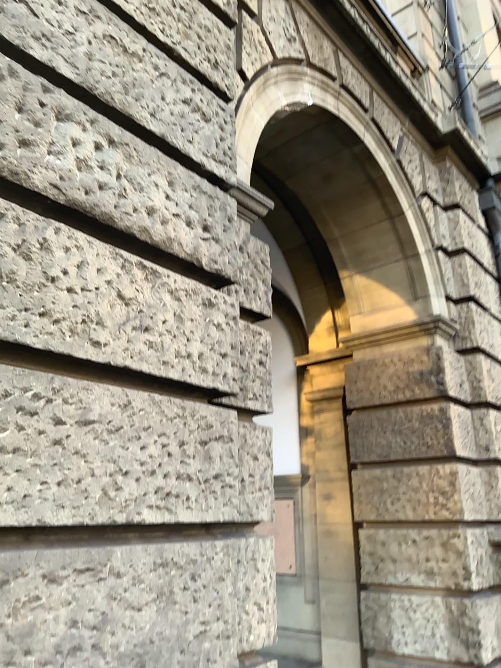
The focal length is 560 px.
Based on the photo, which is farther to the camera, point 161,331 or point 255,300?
point 255,300

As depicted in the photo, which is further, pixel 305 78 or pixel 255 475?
pixel 305 78

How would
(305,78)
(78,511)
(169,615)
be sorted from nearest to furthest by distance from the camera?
(78,511) < (169,615) < (305,78)

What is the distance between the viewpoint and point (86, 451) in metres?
1.73

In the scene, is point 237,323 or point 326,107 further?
point 326,107

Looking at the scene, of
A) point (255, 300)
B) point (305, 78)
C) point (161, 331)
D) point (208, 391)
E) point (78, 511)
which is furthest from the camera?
point (305, 78)

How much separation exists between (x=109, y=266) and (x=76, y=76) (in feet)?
2.37

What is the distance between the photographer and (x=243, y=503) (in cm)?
231

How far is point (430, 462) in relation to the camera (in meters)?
4.70

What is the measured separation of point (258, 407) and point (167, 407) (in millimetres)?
746

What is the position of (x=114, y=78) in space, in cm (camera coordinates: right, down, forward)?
(-53, -97, 218)

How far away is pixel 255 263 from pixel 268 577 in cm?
153

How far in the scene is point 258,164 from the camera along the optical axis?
4.91 metres

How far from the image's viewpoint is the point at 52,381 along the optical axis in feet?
5.51

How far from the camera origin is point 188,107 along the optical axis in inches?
99.4

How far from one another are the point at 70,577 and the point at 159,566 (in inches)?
13.6

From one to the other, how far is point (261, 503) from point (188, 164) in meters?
1.56

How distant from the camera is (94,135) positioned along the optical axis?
203cm

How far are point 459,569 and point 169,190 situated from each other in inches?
152

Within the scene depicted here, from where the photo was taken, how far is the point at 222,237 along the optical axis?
251 centimetres

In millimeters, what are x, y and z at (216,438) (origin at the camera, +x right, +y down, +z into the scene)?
(-131, 445, 2215)

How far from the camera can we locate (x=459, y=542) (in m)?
4.46

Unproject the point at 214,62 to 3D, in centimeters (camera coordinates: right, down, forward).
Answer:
(-18, -134, 281)
